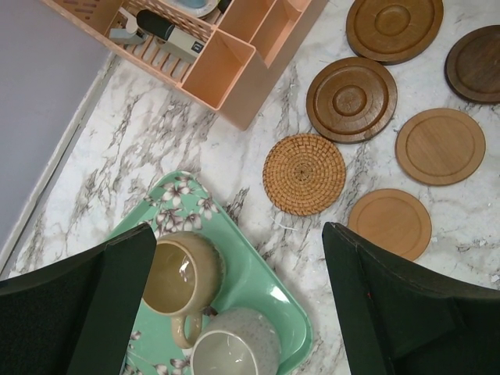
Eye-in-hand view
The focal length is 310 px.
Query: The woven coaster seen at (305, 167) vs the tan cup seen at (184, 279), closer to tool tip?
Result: the woven coaster
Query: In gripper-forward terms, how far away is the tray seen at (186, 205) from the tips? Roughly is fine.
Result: 0.19 meters
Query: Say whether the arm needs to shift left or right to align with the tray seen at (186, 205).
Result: left
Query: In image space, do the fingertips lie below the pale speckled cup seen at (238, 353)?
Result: no
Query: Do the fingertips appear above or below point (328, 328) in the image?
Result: above
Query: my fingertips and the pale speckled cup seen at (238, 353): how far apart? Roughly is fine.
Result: 0.30 meters
